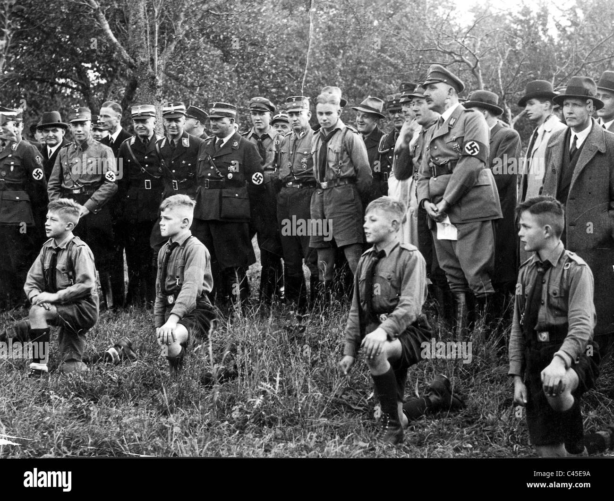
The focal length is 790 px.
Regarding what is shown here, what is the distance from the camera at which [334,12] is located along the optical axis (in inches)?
263

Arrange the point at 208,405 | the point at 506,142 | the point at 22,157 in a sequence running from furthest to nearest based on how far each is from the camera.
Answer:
the point at 22,157, the point at 506,142, the point at 208,405

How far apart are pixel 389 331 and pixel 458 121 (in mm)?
1895

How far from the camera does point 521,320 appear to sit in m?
4.51

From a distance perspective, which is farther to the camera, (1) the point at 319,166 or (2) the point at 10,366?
(1) the point at 319,166

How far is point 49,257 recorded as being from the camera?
578 centimetres

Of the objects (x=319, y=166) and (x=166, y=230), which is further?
(x=319, y=166)

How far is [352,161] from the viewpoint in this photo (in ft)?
21.0

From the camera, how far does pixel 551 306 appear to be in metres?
4.36

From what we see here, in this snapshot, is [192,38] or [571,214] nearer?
[571,214]

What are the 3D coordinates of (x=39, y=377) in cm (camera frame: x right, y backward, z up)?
(-186, -547, -88)

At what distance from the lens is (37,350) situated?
5.61 meters

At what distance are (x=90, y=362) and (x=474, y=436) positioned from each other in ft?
9.11

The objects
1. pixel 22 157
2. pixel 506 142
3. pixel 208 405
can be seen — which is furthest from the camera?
pixel 22 157

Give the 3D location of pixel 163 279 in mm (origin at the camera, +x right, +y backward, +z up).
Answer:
(-1016, -5586, -204)

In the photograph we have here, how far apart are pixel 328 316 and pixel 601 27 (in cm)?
311

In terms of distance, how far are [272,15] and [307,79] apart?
36.4 inches

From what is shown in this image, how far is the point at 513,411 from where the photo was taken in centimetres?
479

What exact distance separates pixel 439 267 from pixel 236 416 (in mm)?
2001

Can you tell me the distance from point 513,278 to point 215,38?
3.31 m

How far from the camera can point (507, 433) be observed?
15.4 feet

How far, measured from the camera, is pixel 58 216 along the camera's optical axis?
5.88m

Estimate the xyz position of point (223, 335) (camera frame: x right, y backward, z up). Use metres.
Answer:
(-0.60, -5.67, -0.61)
